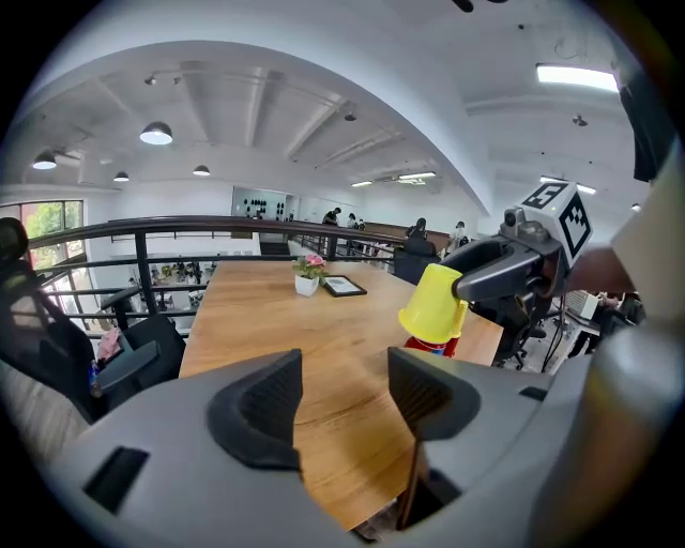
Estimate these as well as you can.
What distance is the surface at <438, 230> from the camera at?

Close to 441.6 centimeters.

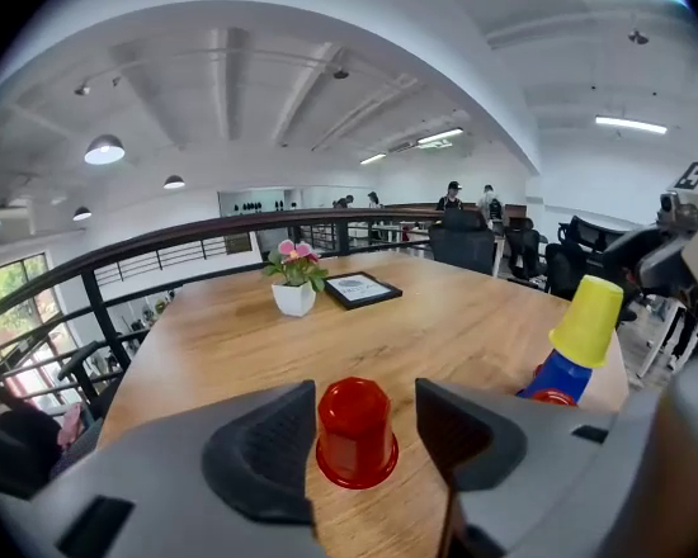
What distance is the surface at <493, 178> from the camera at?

Close to 346.1 centimeters.

